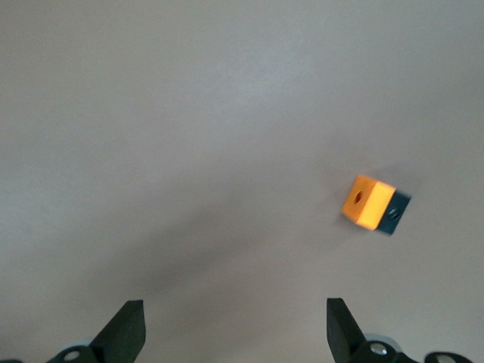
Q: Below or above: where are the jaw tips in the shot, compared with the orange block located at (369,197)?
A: The jaw tips appear below the orange block located at (369,197) in the shot.
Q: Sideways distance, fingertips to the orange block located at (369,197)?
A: Estimate: 0.190 meters to the right.
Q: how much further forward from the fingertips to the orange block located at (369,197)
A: 0.320 meters ahead.
